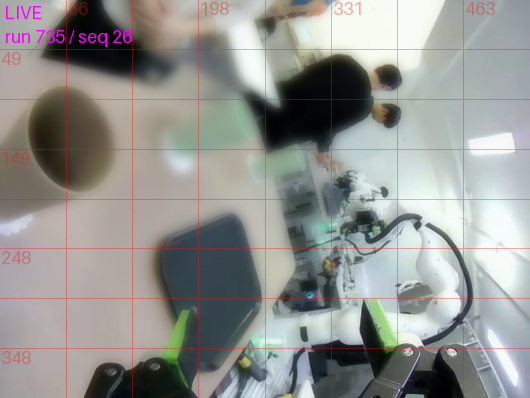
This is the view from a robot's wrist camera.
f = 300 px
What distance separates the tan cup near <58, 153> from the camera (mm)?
231 millimeters.
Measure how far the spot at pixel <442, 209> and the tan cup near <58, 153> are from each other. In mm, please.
5127 millimeters.
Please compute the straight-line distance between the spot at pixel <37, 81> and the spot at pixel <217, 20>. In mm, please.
473 millimeters.
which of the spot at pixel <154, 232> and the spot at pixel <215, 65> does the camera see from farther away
The spot at pixel <215, 65>.
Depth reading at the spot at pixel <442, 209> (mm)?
4323 millimeters.
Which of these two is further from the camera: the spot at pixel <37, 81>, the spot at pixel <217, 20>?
The spot at pixel <217, 20>.
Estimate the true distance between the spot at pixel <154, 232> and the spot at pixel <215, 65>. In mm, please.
3166 millimeters.
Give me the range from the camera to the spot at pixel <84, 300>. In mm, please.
312 millimeters.
